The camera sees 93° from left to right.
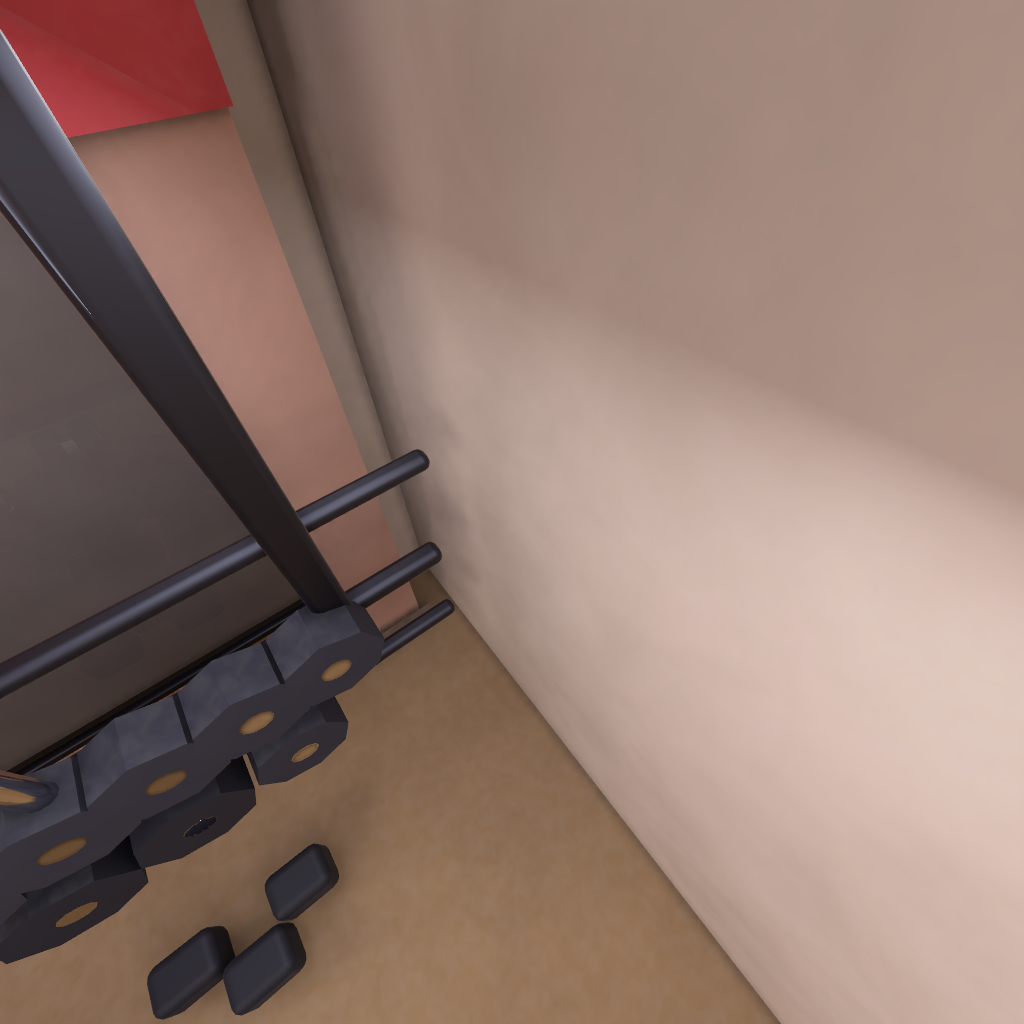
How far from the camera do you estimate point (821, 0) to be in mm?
278

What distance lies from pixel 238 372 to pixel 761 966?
76.25 inches

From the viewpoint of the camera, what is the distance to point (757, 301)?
0.395 m

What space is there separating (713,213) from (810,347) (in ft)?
0.433

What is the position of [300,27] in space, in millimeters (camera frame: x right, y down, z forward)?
(-333, -762, 762)

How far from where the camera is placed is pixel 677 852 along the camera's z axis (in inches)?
53.29

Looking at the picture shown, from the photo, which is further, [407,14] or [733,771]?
[733,771]

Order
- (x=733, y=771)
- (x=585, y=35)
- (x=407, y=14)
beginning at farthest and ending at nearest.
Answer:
1. (x=733, y=771)
2. (x=407, y=14)
3. (x=585, y=35)

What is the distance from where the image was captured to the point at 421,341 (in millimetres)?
1002

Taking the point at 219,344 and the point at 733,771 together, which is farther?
the point at 219,344

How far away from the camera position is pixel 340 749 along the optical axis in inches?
72.58

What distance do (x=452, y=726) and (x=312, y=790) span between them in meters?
0.539

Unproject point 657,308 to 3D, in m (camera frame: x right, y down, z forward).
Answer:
(0.144, -0.201, 0.478)

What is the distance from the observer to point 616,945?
1.484 m

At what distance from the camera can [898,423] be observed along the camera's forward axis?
356 millimetres

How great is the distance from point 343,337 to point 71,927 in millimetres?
1523

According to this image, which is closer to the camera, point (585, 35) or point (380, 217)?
point (585, 35)

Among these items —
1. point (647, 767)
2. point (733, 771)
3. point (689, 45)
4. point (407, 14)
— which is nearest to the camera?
point (689, 45)

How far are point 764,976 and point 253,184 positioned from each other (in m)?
2.165

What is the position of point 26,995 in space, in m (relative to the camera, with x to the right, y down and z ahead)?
(-1.450, 1.444, 1.447)

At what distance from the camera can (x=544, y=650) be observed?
4.648 ft

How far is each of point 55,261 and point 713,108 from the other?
590 millimetres

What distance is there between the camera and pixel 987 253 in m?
0.275
